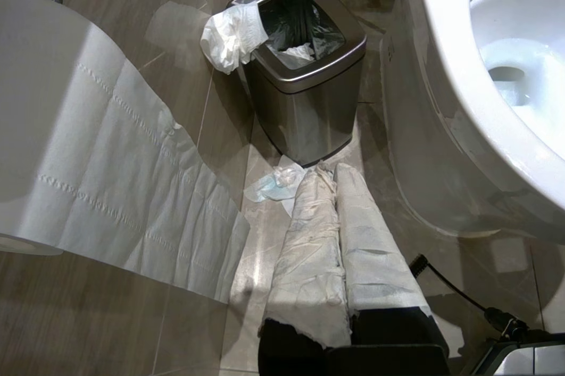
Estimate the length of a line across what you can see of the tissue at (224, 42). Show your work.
Real span ~ 10.0 cm
Opposite edges: (204, 53), (262, 24)
Apparent span = sqrt((262 - 204)**2 + (53 - 24)**2) = 65 px
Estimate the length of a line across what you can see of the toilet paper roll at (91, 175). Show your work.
Real span ~ 10.2 cm
Opposite edges: (70, 251), (125, 56)
Apparent span = sqrt((125 - 70)**2 + (251 - 56)**2) = 203 px
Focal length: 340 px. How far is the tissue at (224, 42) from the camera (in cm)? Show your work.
Distance from the camera = focal length * real span / apparent span = 340 * 10.0 / 65 = 52.3 cm
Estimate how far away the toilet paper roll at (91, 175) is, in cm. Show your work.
Distance from the camera = focal length * real span / apparent span = 340 * 10.2 / 203 = 17.1 cm
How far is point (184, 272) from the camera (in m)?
0.272
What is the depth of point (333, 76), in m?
0.551
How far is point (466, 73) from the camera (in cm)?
37.1
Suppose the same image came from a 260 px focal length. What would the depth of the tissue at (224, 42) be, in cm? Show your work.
Distance from the camera = focal length * real span / apparent span = 260 * 10.0 / 65 = 40.0 cm
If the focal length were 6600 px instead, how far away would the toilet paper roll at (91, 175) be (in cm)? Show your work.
Distance from the camera = focal length * real span / apparent span = 6600 * 10.2 / 203 = 331.6 cm
